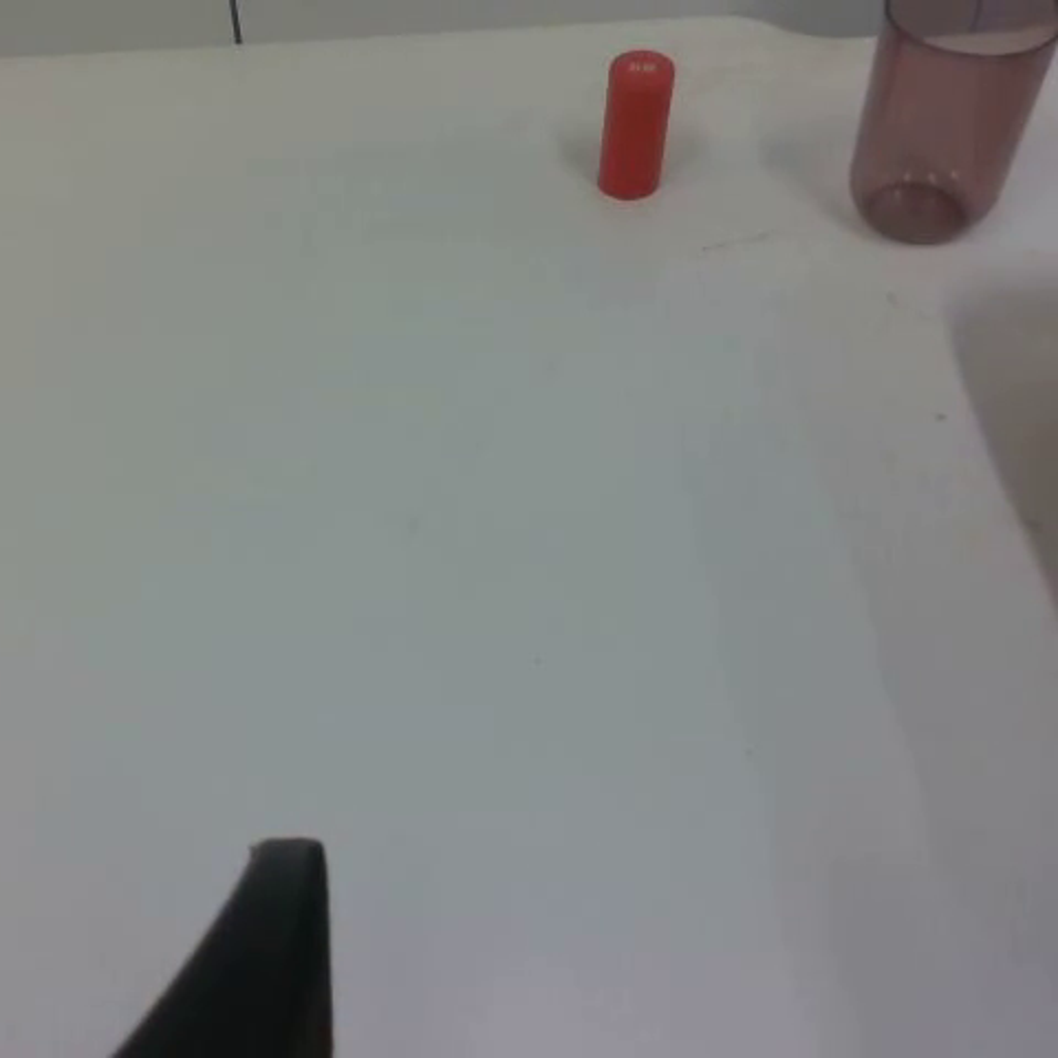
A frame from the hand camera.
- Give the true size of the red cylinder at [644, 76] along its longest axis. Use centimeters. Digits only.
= 6.7
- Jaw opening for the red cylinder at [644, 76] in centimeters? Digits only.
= 2.9
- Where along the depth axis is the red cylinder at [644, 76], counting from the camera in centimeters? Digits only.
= 59.5
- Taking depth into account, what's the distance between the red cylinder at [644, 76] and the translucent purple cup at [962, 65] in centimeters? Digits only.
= 12.9
